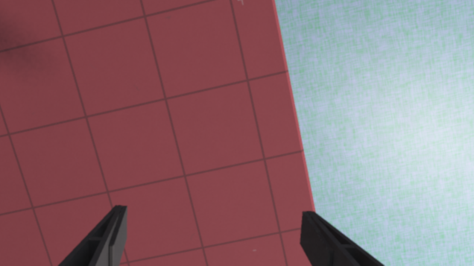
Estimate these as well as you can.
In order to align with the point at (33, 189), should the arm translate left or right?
left
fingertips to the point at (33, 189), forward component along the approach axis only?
8.3 cm or so.
